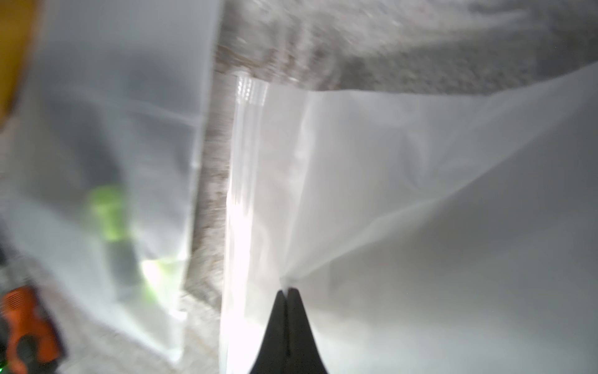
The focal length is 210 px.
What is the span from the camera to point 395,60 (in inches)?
4.29

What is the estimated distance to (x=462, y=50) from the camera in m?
0.099

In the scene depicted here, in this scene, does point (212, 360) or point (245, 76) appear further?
point (212, 360)

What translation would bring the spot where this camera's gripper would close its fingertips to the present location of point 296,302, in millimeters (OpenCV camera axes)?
(2, -6, -12)

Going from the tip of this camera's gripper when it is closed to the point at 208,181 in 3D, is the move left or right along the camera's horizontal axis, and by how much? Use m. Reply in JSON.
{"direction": "left", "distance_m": 0.060}

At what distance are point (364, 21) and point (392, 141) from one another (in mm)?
63

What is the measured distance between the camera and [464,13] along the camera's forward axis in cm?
9.8

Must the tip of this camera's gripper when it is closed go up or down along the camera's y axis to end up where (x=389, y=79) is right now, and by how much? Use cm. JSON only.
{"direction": "up", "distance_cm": 10.2}

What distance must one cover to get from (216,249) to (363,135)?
0.127 meters

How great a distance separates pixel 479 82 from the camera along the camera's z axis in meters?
0.098

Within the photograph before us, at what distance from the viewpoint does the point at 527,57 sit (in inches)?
3.61

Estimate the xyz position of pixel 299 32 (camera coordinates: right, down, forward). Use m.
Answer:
(0.006, -0.084, 0.125)

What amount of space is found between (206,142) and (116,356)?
0.237 meters

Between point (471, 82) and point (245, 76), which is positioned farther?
point (245, 76)

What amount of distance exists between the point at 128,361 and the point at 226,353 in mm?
129

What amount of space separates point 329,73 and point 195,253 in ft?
0.504

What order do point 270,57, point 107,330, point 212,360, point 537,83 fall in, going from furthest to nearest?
point 107,330 → point 212,360 → point 270,57 → point 537,83

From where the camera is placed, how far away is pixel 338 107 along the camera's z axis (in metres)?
0.121

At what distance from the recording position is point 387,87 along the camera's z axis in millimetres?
111

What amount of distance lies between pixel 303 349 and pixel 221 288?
0.378 ft

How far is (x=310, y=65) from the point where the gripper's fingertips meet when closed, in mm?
120

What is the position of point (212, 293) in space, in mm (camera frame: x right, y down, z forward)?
(-60, 80, 162)

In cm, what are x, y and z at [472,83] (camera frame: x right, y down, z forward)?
(8.6, -4.4, 9.9)

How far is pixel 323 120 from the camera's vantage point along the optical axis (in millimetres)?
124

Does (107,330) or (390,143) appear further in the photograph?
(107,330)

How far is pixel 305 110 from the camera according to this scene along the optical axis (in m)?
0.127

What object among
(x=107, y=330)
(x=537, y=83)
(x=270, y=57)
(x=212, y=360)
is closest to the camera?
(x=537, y=83)
